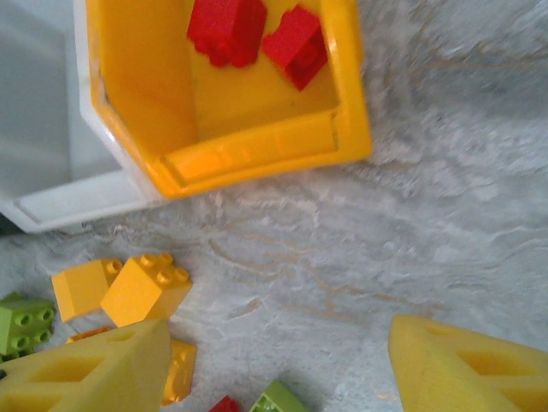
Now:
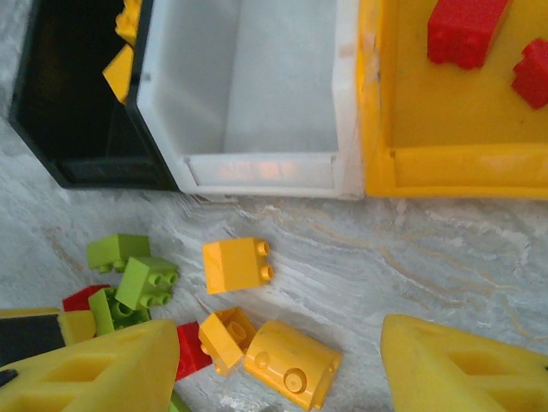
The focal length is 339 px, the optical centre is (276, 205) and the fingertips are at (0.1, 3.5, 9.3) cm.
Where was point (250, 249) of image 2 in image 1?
[98, 271]
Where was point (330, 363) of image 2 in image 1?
[176, 357]
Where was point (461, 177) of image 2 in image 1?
[225, 165]
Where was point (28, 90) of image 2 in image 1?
out of view
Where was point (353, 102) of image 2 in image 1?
[102, 124]
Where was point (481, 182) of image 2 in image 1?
[241, 166]
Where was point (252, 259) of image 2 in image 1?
[102, 279]
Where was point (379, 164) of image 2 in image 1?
[153, 172]
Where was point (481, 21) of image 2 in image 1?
[222, 26]
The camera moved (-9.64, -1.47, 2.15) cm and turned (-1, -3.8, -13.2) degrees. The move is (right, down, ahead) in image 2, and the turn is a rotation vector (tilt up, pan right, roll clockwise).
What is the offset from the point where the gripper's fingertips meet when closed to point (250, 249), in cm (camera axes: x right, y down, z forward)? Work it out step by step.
In image 1: (98, 271)
Lens distortion: small
Corrected for the turn = (98, 271) rotated by (1, 3.8, 13.2) degrees = (117, 225)
Shift in x = 117 - 250 = -133 px
Pixels from centre = 117 - 276 = -159 px
Depth = (focal length * move right - pixels from centre * move ahead) / shift = (339 * (-9.64) - (-159) * 2.15) / (-133) = (-3267.96 - (-341.85)) / (-133) = -2926.11 / (-133) = 22.0 cm
Right of the camera = (x - centre x) * depth / focal length = (250 - 276) * 22.0 / 339 = -1.7 cm
Down from the camera = (y - centre y) * depth / focal length = (249 - 205) * 22.0 / 339 = 2.9 cm
Offset = (right, down, depth) - fingertips = (-1.7, 2.9, 22.0) - (0.1, 3.5, 9.3) = (-1.8, -0.6, 12.7) cm
Between the fingers? no
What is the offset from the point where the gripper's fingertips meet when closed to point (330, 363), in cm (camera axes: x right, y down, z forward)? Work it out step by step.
In image 1: (176, 357)
Lens distortion: small
Corrected for the turn = (176, 357) rotated by (1, 3.8, 13.2) degrees = (170, 324)
Shift in x = 170 - 330 = -160 px
Pixels from centre = 170 - 276 = -106 px
Depth = (focal length * move right - pixels from centre * move ahead) / shift = (339 * (-9.64) - (-106) * 2.15) / (-160) = (-3267.96 - (-227.9)) / (-160) = -3040.06 / (-160) = 19.0 cm
Right of the camera ~ 3.1 cm
Down from the camera ~ 9.0 cm
Offset = (right, down, depth) - fingertips = (3.1, 9.0, 19.0) - (0.1, 3.5, 9.3) = (3.0, 5.5, 9.7) cm
Between the fingers? no
